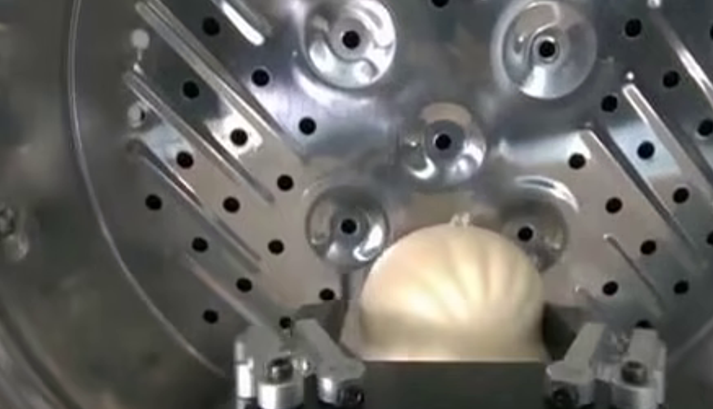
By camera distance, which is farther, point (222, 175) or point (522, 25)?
point (222, 175)

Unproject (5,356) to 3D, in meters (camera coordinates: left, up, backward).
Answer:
(0.104, -0.045, -0.172)

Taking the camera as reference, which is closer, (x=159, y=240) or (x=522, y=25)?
(x=522, y=25)

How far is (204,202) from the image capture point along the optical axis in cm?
22.6

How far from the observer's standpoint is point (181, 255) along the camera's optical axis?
0.765 feet

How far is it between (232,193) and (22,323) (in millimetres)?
81

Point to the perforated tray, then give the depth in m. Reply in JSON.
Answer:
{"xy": [441, 95], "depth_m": 0.200}

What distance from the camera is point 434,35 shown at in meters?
0.193

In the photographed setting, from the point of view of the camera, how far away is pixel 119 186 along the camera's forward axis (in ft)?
0.729

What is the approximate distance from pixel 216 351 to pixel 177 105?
111mm

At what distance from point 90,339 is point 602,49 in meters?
0.216

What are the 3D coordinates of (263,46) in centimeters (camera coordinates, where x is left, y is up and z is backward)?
(3.4, 5.9, -20.3)

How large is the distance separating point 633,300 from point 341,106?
5.76 inches

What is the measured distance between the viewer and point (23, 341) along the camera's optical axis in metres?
0.179

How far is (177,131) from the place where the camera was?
21.8 cm

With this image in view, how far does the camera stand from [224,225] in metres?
0.228

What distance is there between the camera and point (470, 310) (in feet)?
0.679
